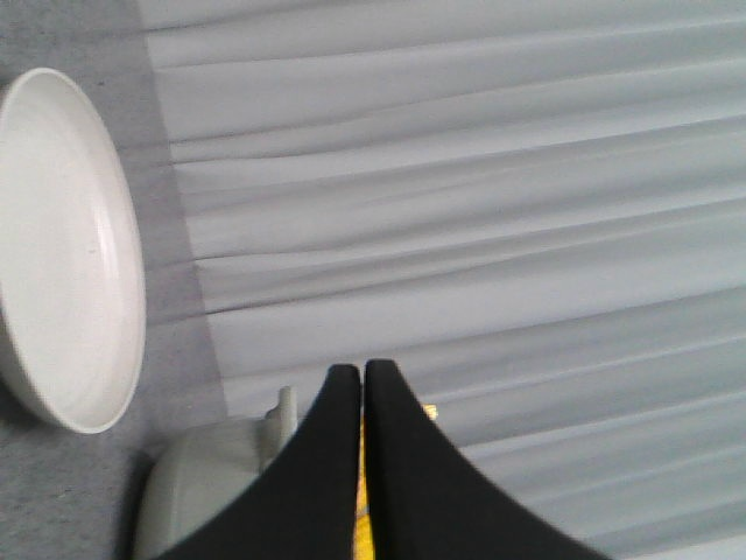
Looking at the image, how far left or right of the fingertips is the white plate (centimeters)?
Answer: Maybe 18.3 centimeters to the left.
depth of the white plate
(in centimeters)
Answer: 38.2 centimeters or so.
